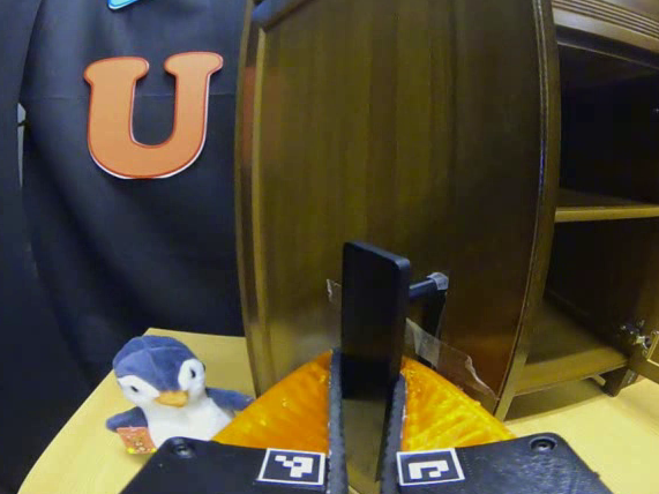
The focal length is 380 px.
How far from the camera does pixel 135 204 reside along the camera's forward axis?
2.310 feet

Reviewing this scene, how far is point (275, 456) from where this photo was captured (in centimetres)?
7.3

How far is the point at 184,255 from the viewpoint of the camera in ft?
2.479

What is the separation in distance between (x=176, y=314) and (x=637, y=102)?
3.312ft

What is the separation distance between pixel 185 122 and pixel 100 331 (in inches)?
24.16

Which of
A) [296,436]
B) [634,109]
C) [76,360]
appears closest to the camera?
[296,436]

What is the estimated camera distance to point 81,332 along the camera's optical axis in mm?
772

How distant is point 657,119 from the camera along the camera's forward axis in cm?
33.3

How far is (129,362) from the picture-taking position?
0.320m

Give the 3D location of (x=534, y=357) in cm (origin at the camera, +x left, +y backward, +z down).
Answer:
(-31.4, -49.9, 21.2)

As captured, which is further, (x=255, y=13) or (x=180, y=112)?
(x=180, y=112)

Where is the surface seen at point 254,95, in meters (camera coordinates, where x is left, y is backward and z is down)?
(0.070, -0.298, -0.150)

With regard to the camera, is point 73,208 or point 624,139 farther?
point 73,208

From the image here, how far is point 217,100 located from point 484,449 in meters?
0.765

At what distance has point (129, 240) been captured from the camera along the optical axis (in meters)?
0.726

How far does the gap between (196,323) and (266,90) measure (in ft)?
2.244

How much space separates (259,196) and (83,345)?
0.820m

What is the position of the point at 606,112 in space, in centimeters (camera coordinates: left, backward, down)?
(-45.9, -44.7, -23.7)

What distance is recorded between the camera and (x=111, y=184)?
2.229ft

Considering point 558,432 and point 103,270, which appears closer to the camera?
point 558,432

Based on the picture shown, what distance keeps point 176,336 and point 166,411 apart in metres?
0.451

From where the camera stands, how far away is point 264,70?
11.23 inches

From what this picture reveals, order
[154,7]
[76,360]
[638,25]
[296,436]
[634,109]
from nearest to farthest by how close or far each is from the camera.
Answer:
[296,436], [638,25], [634,109], [154,7], [76,360]
